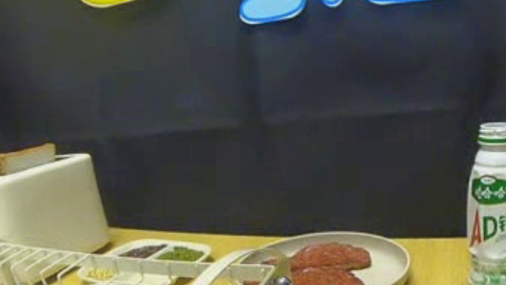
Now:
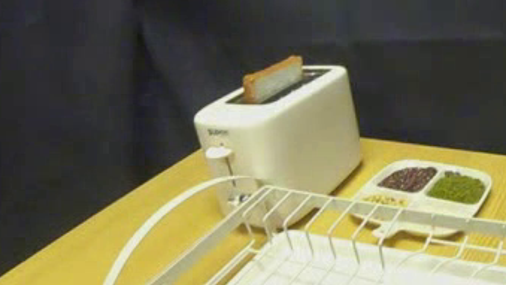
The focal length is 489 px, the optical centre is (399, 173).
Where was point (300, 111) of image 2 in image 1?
[36, 182]
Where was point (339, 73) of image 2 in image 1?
[82, 158]
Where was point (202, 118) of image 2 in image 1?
out of view
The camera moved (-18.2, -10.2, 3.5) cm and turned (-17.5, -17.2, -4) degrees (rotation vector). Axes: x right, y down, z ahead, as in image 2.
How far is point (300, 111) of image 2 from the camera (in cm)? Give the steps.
Same point in image 1: (36, 182)
Lens distortion: too large to triangulate
Depth by eye ~ 57.9 cm
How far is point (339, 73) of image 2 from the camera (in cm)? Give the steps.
Same point in image 1: (82, 158)
Lens distortion: too large to triangulate
Depth by eye ~ 66.2 cm
